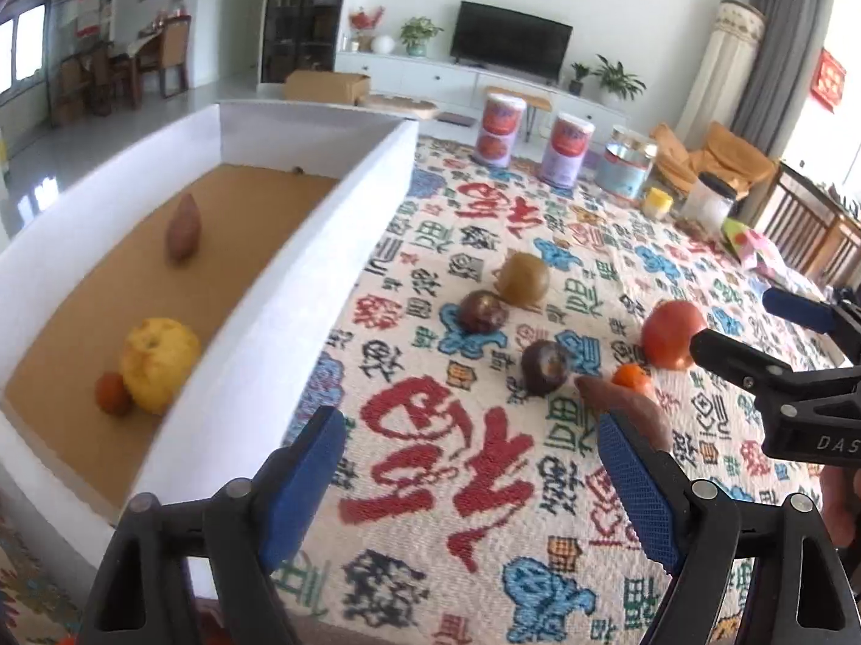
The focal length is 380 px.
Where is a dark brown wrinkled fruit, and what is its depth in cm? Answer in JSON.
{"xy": [546, 362], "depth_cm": 27.1}
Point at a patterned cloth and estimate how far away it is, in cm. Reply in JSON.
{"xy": [471, 532], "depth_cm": 19.5}
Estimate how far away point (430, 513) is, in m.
0.20
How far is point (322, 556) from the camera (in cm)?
16.4
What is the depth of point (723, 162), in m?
1.92
